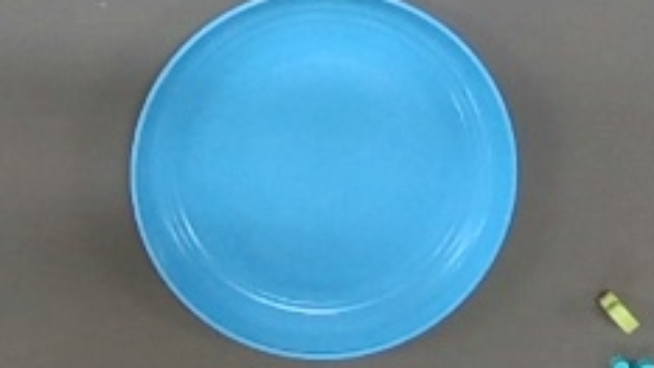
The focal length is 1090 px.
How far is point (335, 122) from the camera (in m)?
0.572
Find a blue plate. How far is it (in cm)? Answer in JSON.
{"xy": [324, 139], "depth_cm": 57.4}
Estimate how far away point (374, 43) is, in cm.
56.4
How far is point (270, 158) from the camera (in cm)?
57.5
